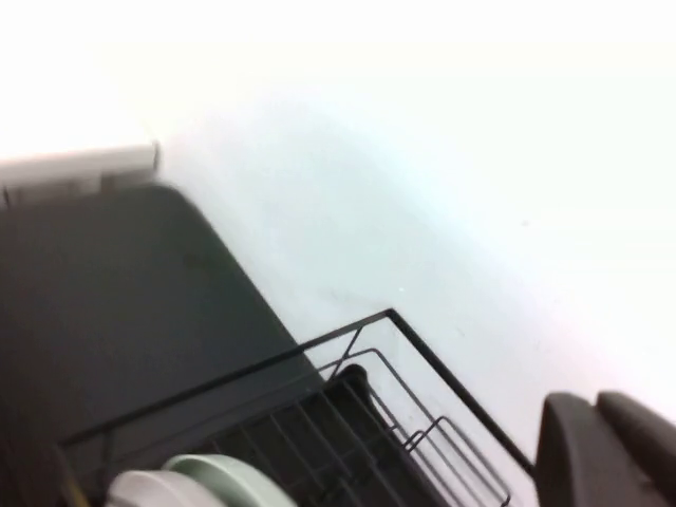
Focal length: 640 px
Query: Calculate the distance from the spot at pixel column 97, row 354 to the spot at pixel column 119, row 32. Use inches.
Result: ~16.3 inches
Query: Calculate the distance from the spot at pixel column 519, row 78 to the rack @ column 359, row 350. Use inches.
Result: ~12.1 inches
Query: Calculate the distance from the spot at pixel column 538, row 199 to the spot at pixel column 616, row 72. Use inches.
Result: ~3.6 inches
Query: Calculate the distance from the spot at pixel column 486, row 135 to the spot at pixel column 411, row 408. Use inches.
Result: ~10.7 inches
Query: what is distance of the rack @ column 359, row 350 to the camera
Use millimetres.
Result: About 619 millimetres from the camera.
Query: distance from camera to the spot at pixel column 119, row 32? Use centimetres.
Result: I'd say 77.2 centimetres.
